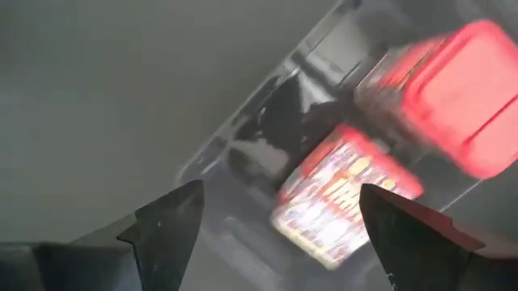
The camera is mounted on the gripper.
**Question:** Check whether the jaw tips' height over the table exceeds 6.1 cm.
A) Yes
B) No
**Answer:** A) Yes

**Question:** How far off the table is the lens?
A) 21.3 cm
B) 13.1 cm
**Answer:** A) 21.3 cm

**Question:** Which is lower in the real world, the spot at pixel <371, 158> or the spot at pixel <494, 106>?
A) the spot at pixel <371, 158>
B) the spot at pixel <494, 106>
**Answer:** A) the spot at pixel <371, 158>

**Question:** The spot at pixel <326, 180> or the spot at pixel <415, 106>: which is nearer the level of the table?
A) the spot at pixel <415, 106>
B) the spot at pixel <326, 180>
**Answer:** B) the spot at pixel <326, 180>

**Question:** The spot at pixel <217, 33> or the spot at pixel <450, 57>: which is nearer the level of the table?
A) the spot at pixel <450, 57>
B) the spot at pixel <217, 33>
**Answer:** B) the spot at pixel <217, 33>

